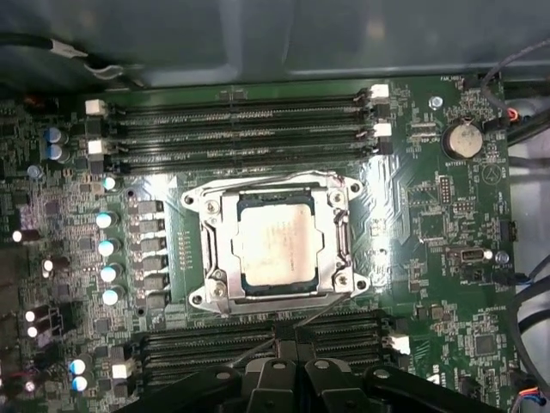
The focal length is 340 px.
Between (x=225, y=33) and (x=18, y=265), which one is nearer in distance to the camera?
(x=225, y=33)

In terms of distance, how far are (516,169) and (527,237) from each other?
4.6 centimetres

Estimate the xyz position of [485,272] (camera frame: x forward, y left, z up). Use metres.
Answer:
(0.206, -0.129, -0.037)

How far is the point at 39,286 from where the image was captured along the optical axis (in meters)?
0.188

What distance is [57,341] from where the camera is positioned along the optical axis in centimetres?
18.9

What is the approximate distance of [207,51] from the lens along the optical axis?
0.163 m

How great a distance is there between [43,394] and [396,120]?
0.838ft

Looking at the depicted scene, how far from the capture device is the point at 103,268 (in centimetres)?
18.3

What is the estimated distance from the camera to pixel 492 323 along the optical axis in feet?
0.678

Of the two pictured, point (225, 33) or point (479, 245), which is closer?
point (225, 33)

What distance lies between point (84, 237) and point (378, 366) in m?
0.165

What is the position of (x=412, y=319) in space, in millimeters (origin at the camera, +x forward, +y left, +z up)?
(203, -83, -65)

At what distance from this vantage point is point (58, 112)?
0.615 ft

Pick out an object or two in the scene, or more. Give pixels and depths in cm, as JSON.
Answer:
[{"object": "green motherboard", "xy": [430, 216], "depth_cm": 20.2}, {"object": "metal-framed socket", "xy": [210, 250], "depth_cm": 19.0}, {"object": "cpu", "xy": [275, 244], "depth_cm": 18.8}]

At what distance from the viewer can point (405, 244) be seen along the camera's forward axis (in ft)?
0.662

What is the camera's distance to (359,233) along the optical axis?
0.654 ft

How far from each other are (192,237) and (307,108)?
0.098 m

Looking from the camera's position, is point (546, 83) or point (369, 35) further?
point (546, 83)
